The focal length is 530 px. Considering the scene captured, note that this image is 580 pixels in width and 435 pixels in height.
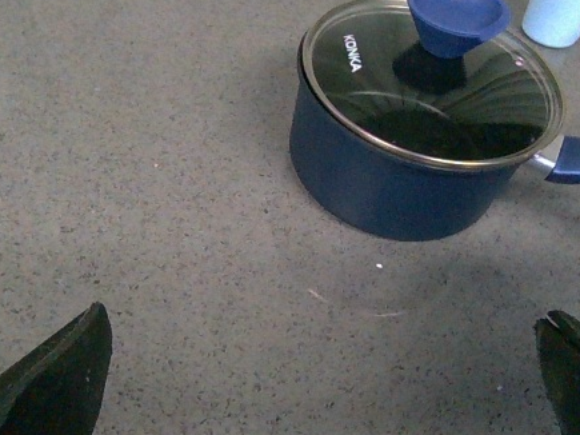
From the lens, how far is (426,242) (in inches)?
14.42

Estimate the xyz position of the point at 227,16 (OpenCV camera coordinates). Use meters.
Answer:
(-0.060, -0.193, 0.509)

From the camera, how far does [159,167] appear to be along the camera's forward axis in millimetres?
374

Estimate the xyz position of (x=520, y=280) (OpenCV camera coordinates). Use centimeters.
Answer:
(15.2, 4.2, 35.6)

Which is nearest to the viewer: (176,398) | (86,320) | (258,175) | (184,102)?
(86,320)

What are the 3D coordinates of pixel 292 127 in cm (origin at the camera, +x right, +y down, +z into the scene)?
(0.2, -6.5, 38.2)

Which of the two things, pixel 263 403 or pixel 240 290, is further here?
pixel 240 290

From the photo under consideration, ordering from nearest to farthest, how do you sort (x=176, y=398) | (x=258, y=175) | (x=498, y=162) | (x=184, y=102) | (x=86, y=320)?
(x=86, y=320) < (x=176, y=398) < (x=498, y=162) < (x=258, y=175) < (x=184, y=102)

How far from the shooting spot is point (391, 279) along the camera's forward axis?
34.3 centimetres

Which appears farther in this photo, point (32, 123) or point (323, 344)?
point (32, 123)

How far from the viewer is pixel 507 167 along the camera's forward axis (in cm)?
30.6

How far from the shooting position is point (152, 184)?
0.363 meters

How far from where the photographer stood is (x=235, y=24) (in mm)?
502

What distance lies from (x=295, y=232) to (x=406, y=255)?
0.075m

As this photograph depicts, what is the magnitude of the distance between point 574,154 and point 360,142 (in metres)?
0.140

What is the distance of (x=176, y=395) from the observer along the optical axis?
27.5 centimetres

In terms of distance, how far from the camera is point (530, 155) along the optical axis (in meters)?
0.311

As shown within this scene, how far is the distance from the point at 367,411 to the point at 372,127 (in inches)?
6.10

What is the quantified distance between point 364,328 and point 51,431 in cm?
25.4

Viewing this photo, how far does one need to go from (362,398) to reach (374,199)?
117mm

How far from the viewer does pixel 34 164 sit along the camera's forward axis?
1.182ft

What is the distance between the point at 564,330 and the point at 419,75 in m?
0.267

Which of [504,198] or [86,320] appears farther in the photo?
[504,198]
